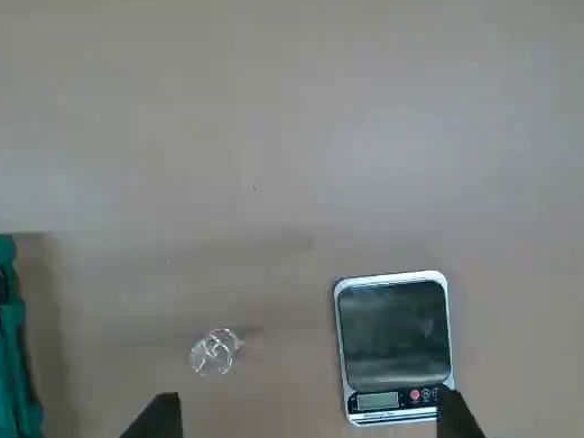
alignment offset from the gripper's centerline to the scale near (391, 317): Right by 7.8 cm, then down by 9.0 cm.
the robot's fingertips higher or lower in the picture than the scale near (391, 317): Lower.
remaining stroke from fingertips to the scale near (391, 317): 39.6 cm.
